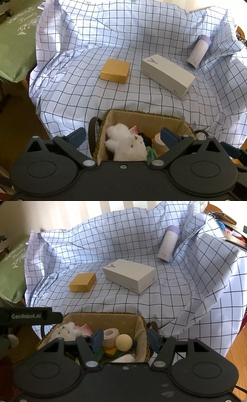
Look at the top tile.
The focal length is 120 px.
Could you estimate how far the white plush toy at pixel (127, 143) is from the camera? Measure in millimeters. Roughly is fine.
Roughly 182 mm.
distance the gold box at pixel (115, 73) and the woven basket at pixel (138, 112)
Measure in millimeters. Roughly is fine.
Roughly 147 mm.
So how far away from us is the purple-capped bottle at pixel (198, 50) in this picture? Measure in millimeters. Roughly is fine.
Roughly 431 mm.
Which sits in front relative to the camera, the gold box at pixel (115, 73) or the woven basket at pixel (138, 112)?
The woven basket.
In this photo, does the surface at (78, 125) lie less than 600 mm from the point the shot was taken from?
Yes.
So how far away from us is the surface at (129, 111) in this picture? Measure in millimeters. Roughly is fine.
Roughly 306 mm.
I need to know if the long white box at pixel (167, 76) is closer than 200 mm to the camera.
No.
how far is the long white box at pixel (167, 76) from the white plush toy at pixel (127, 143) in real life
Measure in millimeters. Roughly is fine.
Roughly 256 mm.
